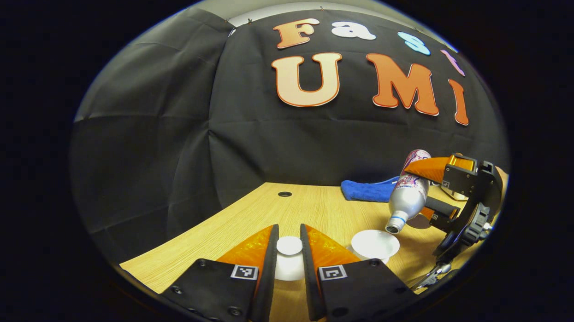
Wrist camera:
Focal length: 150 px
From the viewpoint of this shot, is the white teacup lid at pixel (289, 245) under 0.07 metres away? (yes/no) no
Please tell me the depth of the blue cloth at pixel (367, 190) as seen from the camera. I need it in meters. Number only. 0.498
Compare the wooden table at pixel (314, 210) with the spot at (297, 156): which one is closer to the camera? wooden table at pixel (314, 210)
